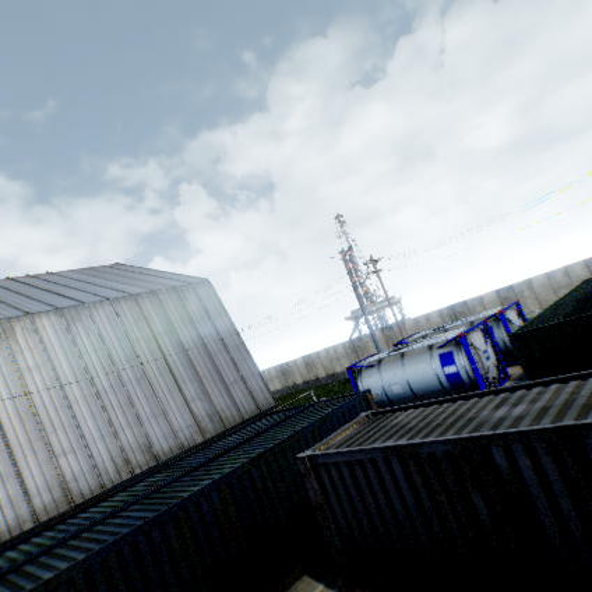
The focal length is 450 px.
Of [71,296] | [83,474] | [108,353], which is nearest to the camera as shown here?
[83,474]

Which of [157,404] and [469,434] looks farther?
[157,404]

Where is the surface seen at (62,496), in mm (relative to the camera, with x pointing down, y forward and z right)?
(8802, 18688, -10204)

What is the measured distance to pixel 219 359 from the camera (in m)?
27.6

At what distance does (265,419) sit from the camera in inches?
665

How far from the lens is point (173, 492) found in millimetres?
10576

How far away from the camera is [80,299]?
83.0 ft

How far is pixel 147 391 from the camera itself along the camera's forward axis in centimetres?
2363

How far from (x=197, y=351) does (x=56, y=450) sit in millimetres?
9539

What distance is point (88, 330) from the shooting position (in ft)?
77.4

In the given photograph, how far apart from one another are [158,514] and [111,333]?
17.5 m

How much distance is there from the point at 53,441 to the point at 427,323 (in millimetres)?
30080

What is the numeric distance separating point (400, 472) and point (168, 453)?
17.8m

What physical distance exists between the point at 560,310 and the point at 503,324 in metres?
7.28

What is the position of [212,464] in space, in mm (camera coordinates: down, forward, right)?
(4716, 12094, -2323)

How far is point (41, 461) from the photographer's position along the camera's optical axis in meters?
19.0

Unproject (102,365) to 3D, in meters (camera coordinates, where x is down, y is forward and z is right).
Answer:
(3.75, 22.99, -10.22)

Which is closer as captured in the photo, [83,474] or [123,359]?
[83,474]

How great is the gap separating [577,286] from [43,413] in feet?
85.0

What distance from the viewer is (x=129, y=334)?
81.6ft

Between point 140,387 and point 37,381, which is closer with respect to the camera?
point 37,381

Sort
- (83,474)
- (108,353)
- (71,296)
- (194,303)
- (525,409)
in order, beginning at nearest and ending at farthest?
(525,409) < (83,474) < (108,353) < (71,296) < (194,303)

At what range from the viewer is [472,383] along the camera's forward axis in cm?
2011
